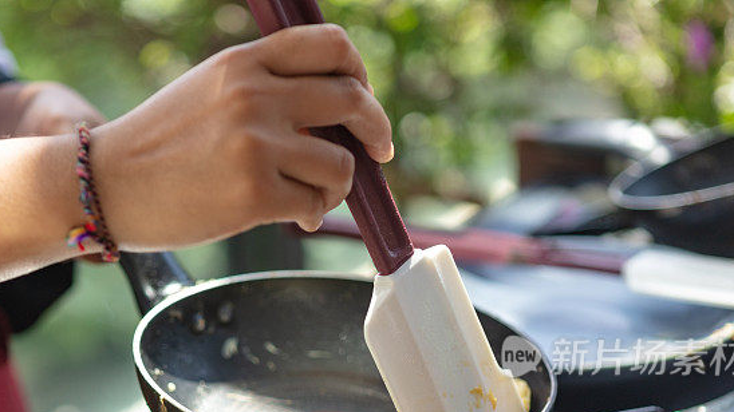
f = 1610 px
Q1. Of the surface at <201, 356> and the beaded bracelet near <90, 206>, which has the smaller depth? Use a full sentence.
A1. Between the surface at <201, 356> and the beaded bracelet near <90, 206>, the one more in the foreground is the beaded bracelet near <90, 206>.

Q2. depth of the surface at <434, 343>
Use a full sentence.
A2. Seen from the camera, the surface at <434, 343> lies at a depth of 726 millimetres.

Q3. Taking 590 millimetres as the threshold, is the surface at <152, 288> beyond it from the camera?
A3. Yes.

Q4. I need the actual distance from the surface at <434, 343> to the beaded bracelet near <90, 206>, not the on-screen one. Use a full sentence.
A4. The surface at <434, 343> and the beaded bracelet near <90, 206> sit about 170 millimetres from each other.

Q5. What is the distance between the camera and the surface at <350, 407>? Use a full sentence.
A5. From where the picture was taken, the surface at <350, 407> is about 859 millimetres away.

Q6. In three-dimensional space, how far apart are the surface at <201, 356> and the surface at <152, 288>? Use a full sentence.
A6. From the surface at <201, 356> to the surface at <152, 288> it is 50 millimetres.

